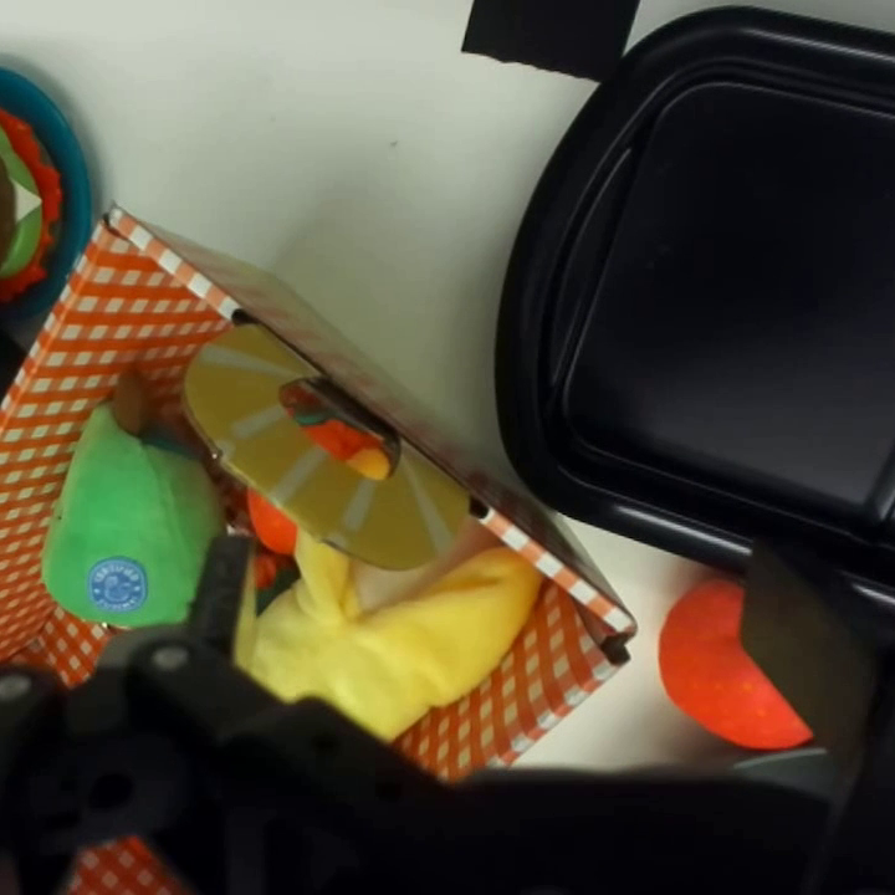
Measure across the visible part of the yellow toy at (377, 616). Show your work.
Physical size ≈ 6.6 cm
Endpoints: (297, 584), (497, 665)
Apparent size = √((497 - 297)² + (665 - 584)²) = 216 px
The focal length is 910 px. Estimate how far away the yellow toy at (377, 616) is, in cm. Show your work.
Distance = focal length · physical size / apparent size = 910 · 6.6 / 216 = 27.8 cm
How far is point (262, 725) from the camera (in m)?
0.096
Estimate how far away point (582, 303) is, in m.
0.299
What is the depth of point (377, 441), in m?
0.237
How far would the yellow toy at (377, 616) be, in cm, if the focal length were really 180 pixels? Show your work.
Distance = focal length · physical size / apparent size = 180 · 6.6 / 216 = 5.5 cm
